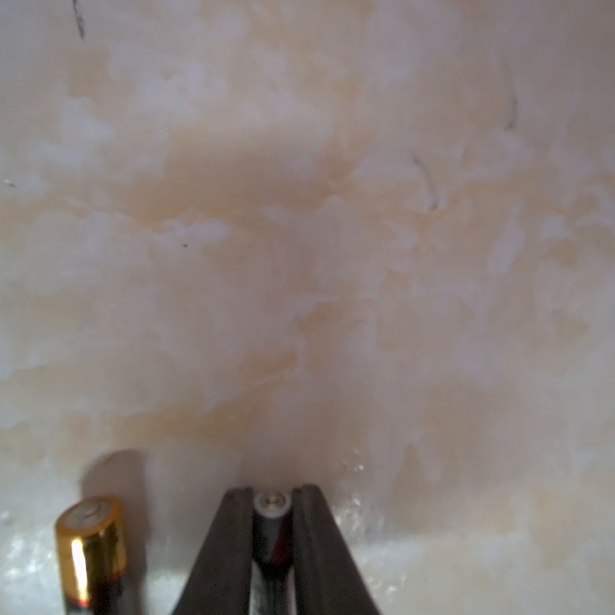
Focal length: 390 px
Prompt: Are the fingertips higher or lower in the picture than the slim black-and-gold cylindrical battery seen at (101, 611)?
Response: higher

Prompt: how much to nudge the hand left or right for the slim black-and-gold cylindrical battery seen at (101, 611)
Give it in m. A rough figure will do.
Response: left 0.04 m

